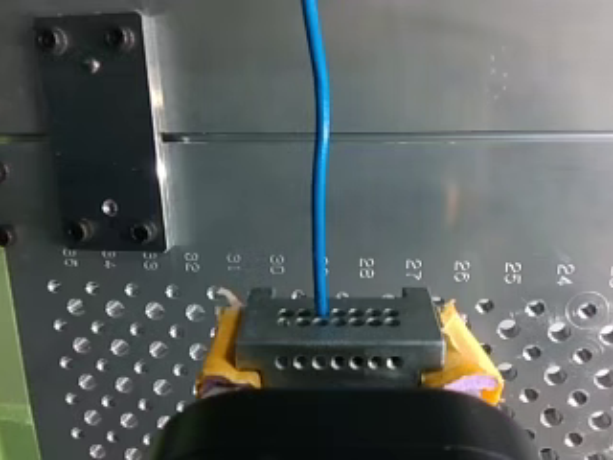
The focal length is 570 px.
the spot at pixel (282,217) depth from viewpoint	24.9 centimetres
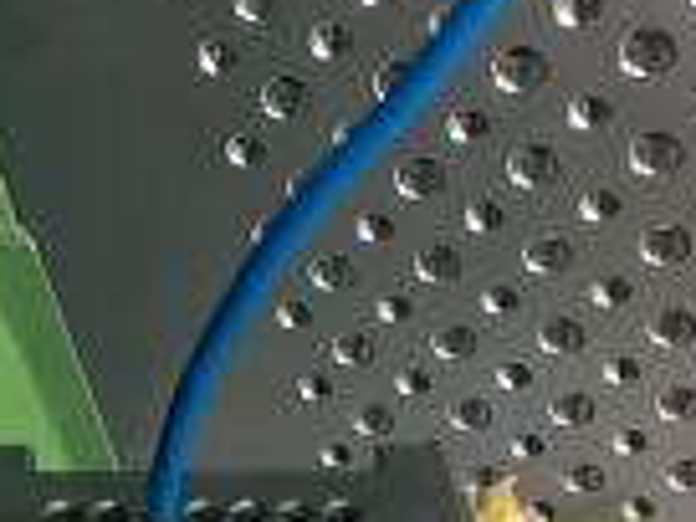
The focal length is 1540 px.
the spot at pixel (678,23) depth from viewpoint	25.7 centimetres
